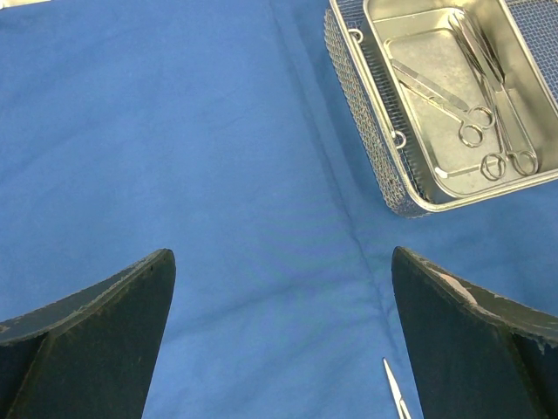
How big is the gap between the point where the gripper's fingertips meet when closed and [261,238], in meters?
0.213

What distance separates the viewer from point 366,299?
13.93 inches

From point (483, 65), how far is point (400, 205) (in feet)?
0.713

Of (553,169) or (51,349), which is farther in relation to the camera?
(553,169)

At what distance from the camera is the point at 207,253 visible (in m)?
0.354

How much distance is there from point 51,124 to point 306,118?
10.08 inches

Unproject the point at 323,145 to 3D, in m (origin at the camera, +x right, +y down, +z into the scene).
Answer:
(0.046, -0.067, 0.392)

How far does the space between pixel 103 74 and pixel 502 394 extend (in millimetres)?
430

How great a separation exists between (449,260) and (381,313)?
8.9cm

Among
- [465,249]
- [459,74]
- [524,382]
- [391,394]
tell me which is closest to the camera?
[524,382]

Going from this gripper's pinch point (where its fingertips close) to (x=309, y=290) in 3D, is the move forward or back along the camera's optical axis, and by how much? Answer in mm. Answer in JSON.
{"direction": "forward", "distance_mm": 203}

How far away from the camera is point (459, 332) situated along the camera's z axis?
0.295 feet

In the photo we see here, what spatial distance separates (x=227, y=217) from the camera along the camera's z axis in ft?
1.196

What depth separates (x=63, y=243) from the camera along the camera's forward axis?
1.137ft

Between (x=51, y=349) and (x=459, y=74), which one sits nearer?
(x=51, y=349)

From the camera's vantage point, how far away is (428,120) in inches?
15.86

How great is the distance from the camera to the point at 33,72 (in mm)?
387

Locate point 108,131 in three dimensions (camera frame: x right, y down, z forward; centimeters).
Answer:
(-17.0, -7.8, 37.8)

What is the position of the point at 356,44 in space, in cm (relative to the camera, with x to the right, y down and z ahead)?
(7.3, -15.5, 35.2)

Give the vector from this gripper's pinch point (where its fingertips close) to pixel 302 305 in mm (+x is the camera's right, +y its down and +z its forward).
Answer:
(21, 69, 199)

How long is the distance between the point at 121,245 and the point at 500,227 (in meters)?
0.376

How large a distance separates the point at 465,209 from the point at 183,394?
1.058 ft

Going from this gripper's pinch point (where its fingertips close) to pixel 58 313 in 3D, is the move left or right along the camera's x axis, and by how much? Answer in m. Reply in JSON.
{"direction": "left", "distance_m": 0.051}

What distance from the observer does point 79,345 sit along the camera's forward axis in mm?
81

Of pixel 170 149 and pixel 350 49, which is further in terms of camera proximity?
pixel 170 149

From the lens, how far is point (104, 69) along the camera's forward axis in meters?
0.394

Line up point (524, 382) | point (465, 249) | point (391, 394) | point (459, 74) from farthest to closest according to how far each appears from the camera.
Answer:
point (459, 74) > point (465, 249) > point (391, 394) > point (524, 382)
